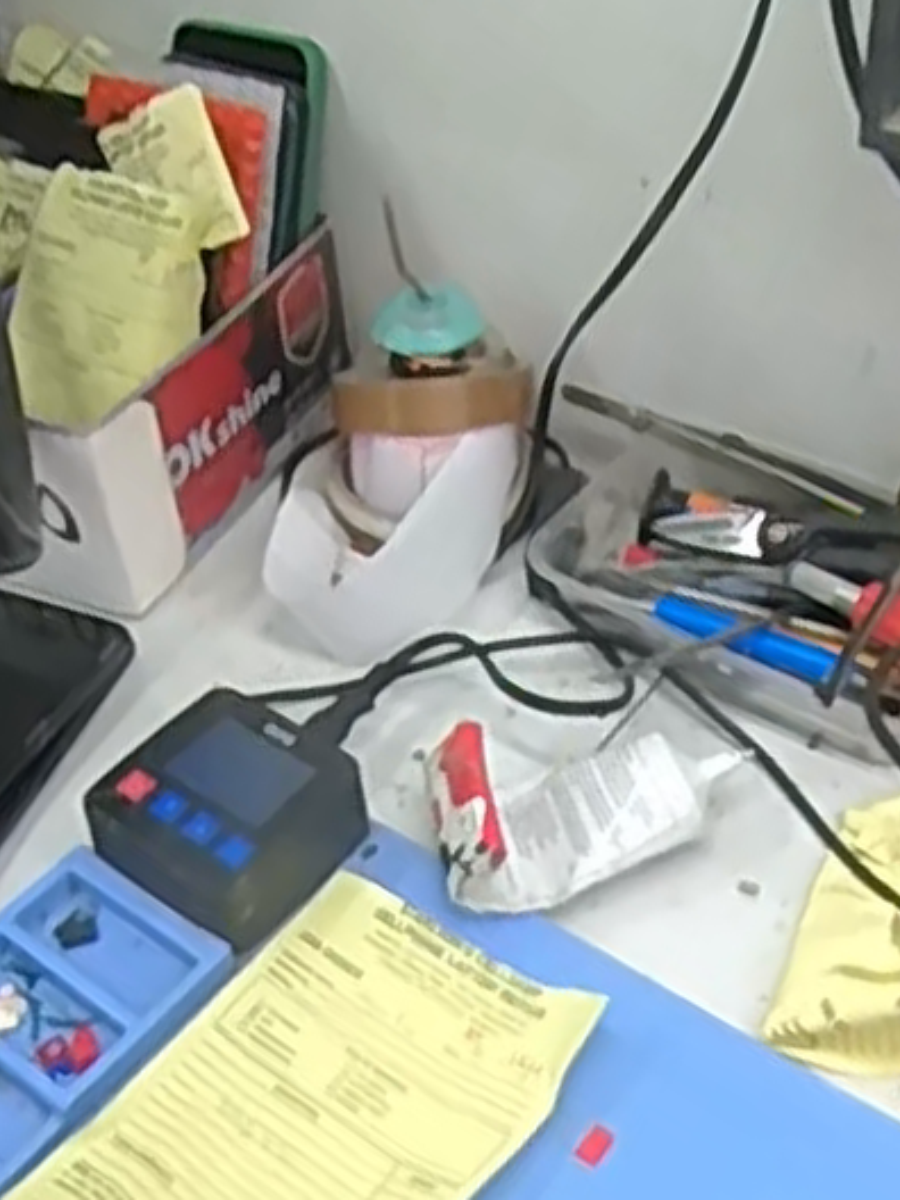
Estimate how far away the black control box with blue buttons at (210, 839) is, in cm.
50.3
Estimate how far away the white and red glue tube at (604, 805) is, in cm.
50.0
